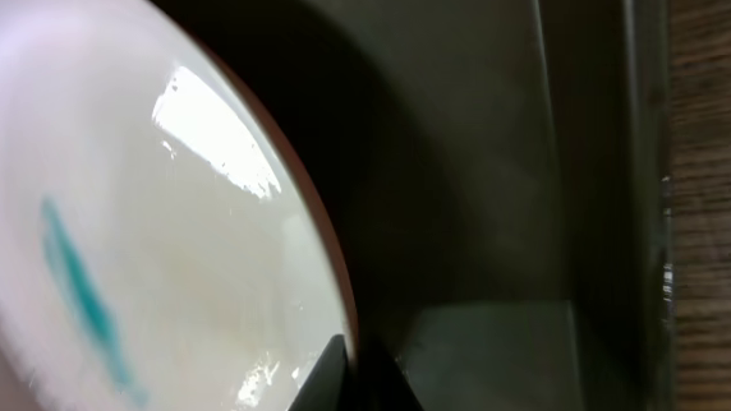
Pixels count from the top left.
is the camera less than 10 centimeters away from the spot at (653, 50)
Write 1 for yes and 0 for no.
1
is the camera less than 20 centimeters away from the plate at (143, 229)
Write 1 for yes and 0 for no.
1
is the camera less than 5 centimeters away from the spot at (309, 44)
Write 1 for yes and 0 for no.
0
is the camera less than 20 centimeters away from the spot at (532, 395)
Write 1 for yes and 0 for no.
1
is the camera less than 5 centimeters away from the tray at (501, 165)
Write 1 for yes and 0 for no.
0
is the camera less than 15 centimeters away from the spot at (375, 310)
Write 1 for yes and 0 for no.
1
